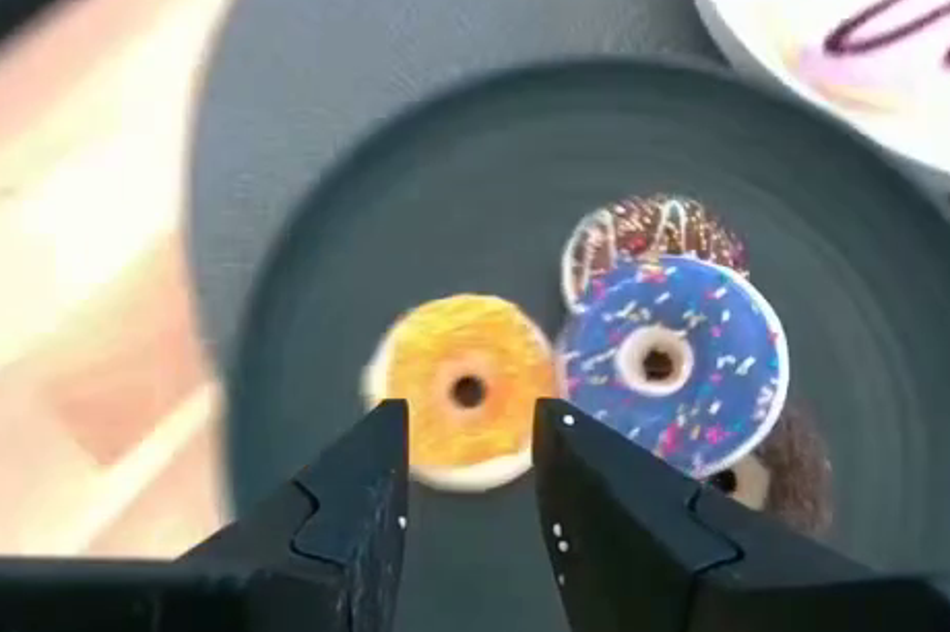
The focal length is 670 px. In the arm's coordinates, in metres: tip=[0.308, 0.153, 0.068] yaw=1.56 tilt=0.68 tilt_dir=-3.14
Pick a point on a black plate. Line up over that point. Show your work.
Black plate: at (438, 217)
Going straight down, the gripper lands at: (440, 463)
Error right in the image ~ 0.002 m
Error up in the image ~ 0.067 m
Image right, in the arm's axes = (cos(yaw), sin(yaw)) = (cos(1.56), sin(1.56)) = (0.011, 1.000)
Image up, in the arm's axes = (-sin(yaw), cos(yaw)) = (-1.000, 0.011)
Move = error right * image right + error up * image up = 0.002 * (0.011, 1.000) + 0.067 * (-1.000, 0.011) = (-0.067, 0.003) m
Target = tip + move = (0.308, 0.153) + (-0.067, 0.003) = (0.241, 0.156) m
Distance to move = sqrt((-0.067)**2 + 0.003**2) = 0.067 m
Lined up before the move (within 0.02 m)? 0.067 >= 0.02, so no
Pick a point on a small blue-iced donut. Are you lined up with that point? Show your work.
Small blue-iced donut: at (672, 341)
Going straight down, the gripper lands at: (440, 463)
Error right in the image ~ 0.050 m
Error up in the image ~ 0.024 m
Image right, in the arm's axes = (cos(yaw), sin(yaw)) = (cos(1.56), sin(1.56)) = (0.011, 1.000)
Image up, in the arm's axes = (-sin(yaw), cos(yaw)) = (-1.000, 0.011)
Move = error right * image right + error up * image up = 0.050 * (0.011, 1.000) + 0.024 * (-1.000, 0.011) = (-0.023, 0.050) m
Target = tip + move = (0.308, 0.153) + (-0.023, 0.050) = (0.285, 0.203) m
Distance to move = sqrt((-0.023)**2 + 0.050**2) = 0.055 m
Lined up (within 0.02 m)? 0.055 >= 0.02, so no
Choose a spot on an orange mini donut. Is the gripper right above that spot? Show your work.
Orange mini donut: at (461, 360)
Going straight down, the gripper lands at: (440, 463)
Error right in the image ~ 0.006 m
Error up in the image ~ 0.023 m
Image right, in the arm's axes = (cos(yaw), sin(yaw)) = (cos(1.56), sin(1.56)) = (0.011, 1.000)
Image up, in the arm's axes = (-sin(yaw), cos(yaw)) = (-1.000, 0.011)
Move = error right * image right + error up * image up = 0.006 * (0.011, 1.000) + 0.023 * (-1.000, 0.011) = (-0.023, 0.006) m
Target = tip + move = (0.308, 0.153) + (-0.023, 0.006) = (0.285, 0.159) m
Distance to move = sqrt((-0.023)**2 + 0.006**2) = 0.024 m
Lined up (within 0.02 m)? 0.024 >= 0.02, so no
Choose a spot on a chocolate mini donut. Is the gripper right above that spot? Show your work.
Chocolate mini donut: at (659, 224)
Going straight down, the gripper lands at: (440, 463)
Error right in the image ~ 0.058 m
Error up in the image ~ 0.060 m
Image right, in the arm's axes = (cos(yaw), sin(yaw)) = (cos(1.56), sin(1.56)) = (0.011, 1.000)
Image up, in the arm's axes = (-sin(yaw), cos(yaw)) = (-1.000, 0.011)
Move = error right * image right + error up * image up = 0.058 * (0.011, 1.000) + 0.060 * (-1.000, 0.011) = (-0.059, 0.059) m
Target = tip + move = (0.308, 0.153) + (-0.059, 0.059) = (0.249, 0.212) m
Distance to move = sqrt((-0.059)**2 + 0.059**2) = 0.083 m
Lined up (within 0.02 m)? 0.083 >= 0.02, so no
